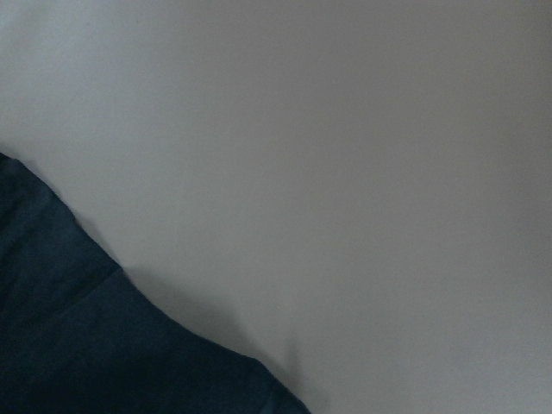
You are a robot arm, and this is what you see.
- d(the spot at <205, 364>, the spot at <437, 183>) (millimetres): 171
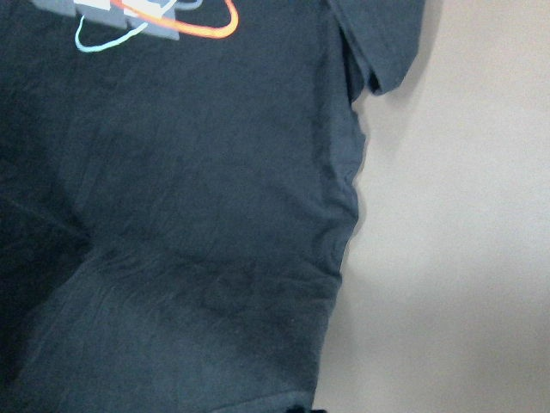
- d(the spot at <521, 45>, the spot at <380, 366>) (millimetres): 310
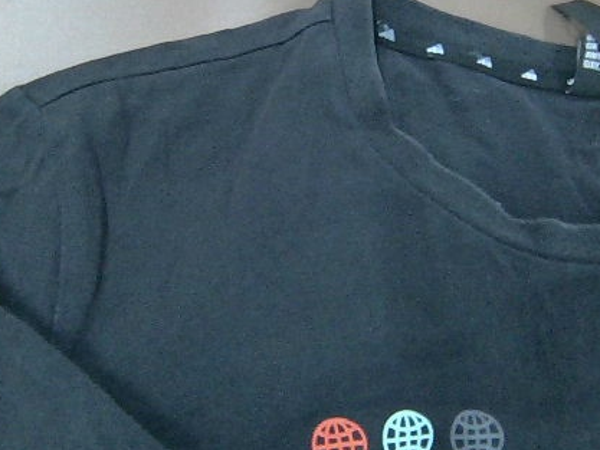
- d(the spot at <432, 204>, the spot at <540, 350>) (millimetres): 62
